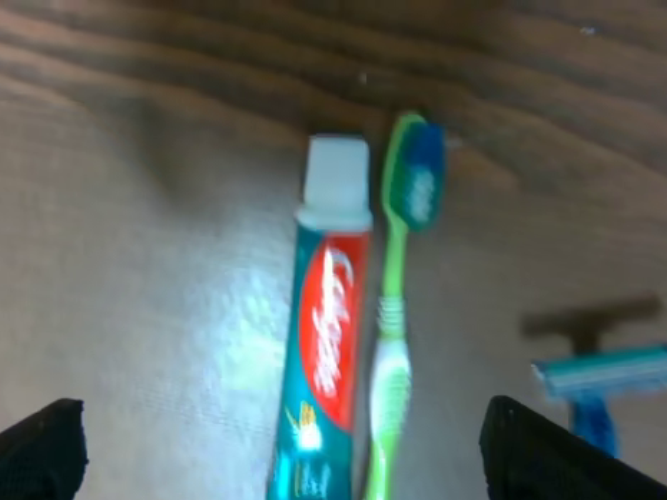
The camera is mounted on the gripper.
the razor seen at [607, 376] range from camera: 140 millimeters
the toothpaste seen at [324, 357] camera distance: 142 millimeters
lateral gap to the toothpaste seen at [324, 357]: Right 16 millimeters
the razor seen at [607, 376] lateral displacement: Right 103 millimeters
